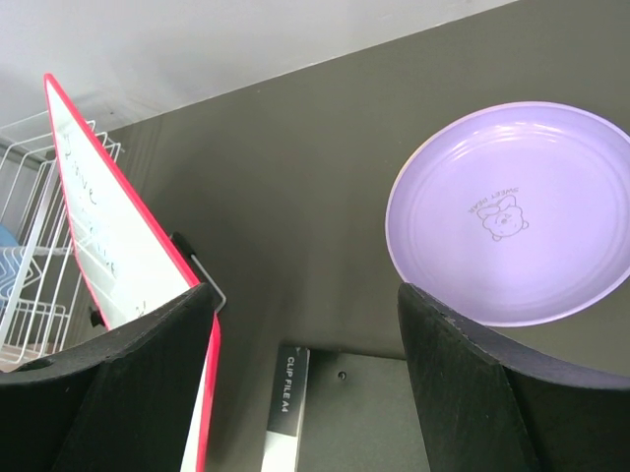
would moving the gripper left put more distance between it and the round lavender plastic plate located at (508, 216)?
A) Yes B) No
Answer:
A
Assuming the fingertips can cover 100 mm in a straight line, is the red-framed whiteboard located at (134, 270) close enough for them to reach?
A) Yes B) No
Answer:
B
